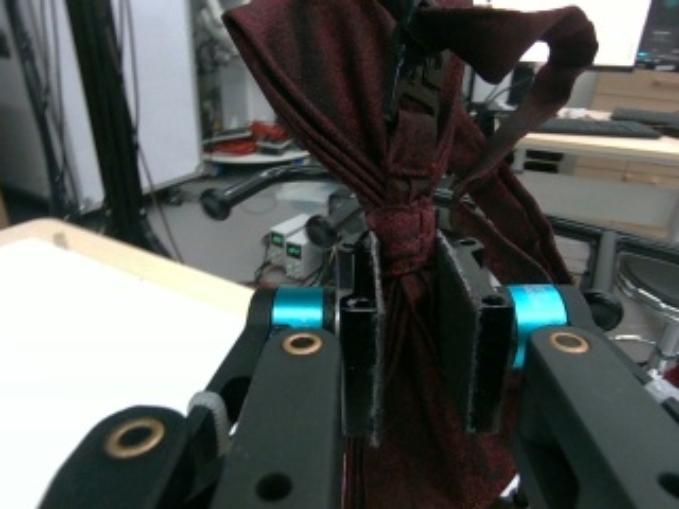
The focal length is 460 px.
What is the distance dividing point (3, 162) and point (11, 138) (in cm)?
15.3

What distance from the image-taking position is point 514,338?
0.078 meters

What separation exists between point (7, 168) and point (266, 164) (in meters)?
1.272

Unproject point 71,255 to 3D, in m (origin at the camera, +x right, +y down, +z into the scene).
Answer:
(-0.301, 0.001, 0.529)

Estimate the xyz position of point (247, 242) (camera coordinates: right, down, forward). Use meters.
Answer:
(-0.399, -0.051, 2.029)

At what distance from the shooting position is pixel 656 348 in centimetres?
111.5

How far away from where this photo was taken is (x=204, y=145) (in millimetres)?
2658

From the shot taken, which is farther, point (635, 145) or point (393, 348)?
point (635, 145)

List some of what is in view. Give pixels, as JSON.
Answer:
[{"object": "dark red tie", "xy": [408, 227]}]

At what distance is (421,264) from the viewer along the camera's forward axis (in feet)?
0.341

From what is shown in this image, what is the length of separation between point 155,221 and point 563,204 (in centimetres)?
176.5

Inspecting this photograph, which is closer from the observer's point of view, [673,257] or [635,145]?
[673,257]

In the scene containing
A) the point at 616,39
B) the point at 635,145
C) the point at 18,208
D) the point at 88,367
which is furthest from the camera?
the point at 18,208

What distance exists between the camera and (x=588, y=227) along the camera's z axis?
0.162 metres

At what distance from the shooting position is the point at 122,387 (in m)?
0.347

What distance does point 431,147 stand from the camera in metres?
0.100

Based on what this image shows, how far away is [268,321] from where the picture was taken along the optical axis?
0.269 feet

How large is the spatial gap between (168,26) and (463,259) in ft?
7.716
